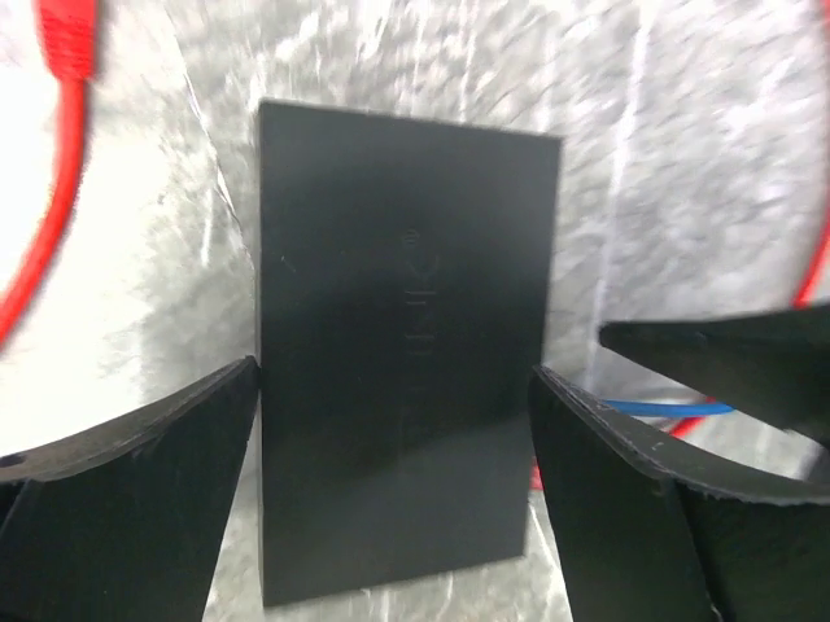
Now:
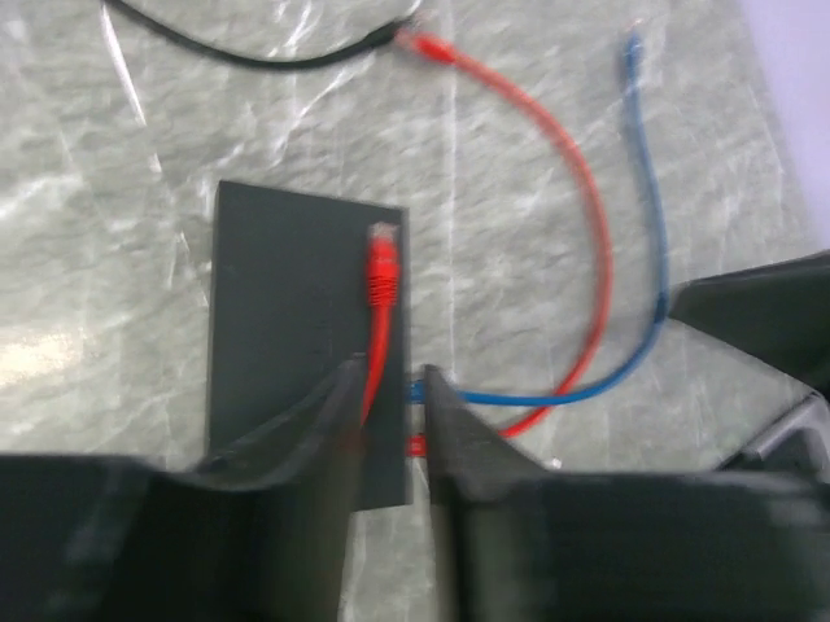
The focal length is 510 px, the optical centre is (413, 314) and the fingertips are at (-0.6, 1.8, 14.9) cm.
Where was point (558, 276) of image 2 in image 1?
[760, 233]
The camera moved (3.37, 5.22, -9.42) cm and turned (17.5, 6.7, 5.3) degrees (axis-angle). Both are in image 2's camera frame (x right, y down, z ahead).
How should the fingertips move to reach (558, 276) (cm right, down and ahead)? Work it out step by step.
In image 1: (760, 233)
Lens distortion: small
With the camera's turn undone = (760, 233) rotated by (-17.5, -6.7, -5.3) degrees = (675, 363)
Disparity in x = 675 − 558 = 117 px
Pixels from centre = 675 − 413 = 262 px
Depth = (focal length × move right − pixels from centre × move ahead) ÷ disparity = (510 × 3.37 − 262 × (-9.42)) ÷ 117 = (1718.7 − (-2468.04)) ÷ 117 = 4186.74 ÷ 117 = 35.8 cm
Right of the camera = (x − centre x) × depth ÷ focal length = (558 − 413) × 35.8 ÷ 510 = 10.2 cm
Down from the camera = (y − centre y) × depth ÷ focal length = (276 − 314) × 35.8 ÷ 510 = -2.7 cm
From the fingertips = (right, down, depth) − fingertips = (10.2, -2.7, 35.8) − (-0.6, 1.8, 14.9) = (10.8, -4.5, 20.9) cm
Is that point where the fingertips would close? no
